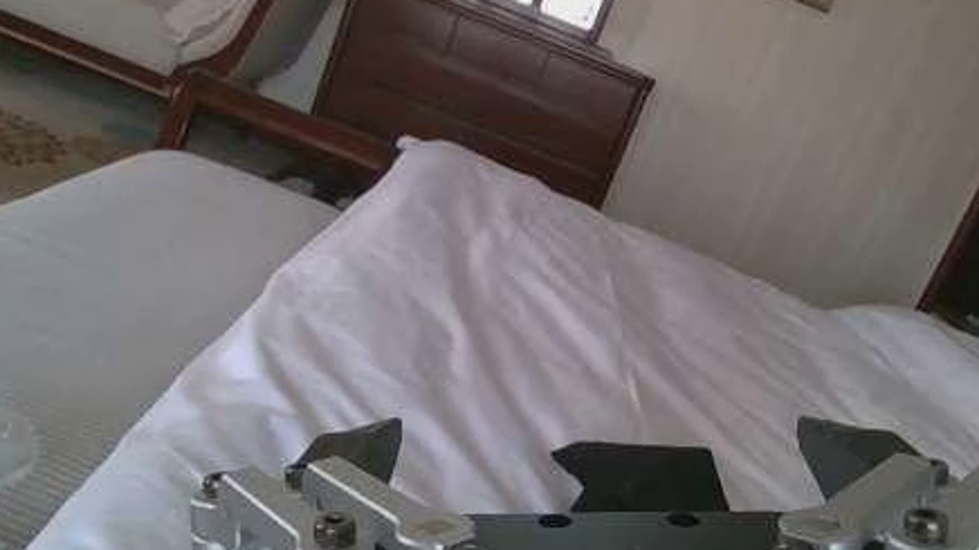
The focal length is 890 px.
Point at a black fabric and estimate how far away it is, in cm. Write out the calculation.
Location: (623, 474)
Opposite edges: (575, 477), (717, 477)
Size in pixels = 717 - 575 = 142 px
Physical size: about 11.8 cm
Depth = focal length * physical size / size in pixels = 890 * 11.8 / 142 = 74.0 cm
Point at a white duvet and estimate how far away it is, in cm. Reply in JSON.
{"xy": [472, 306], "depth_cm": 103.9}
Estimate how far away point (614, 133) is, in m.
3.301
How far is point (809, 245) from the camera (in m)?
3.886
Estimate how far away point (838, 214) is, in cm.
385.5
